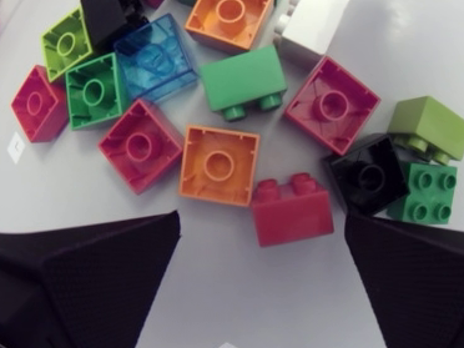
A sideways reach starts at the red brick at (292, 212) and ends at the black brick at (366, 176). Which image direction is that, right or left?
right
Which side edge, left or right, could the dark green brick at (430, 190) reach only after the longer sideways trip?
left
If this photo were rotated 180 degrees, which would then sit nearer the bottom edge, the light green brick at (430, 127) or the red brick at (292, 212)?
the light green brick
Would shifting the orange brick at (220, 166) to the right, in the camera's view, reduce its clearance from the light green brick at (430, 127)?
yes
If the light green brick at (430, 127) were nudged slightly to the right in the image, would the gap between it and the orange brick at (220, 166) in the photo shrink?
no
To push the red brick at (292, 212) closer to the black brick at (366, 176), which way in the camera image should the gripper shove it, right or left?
right
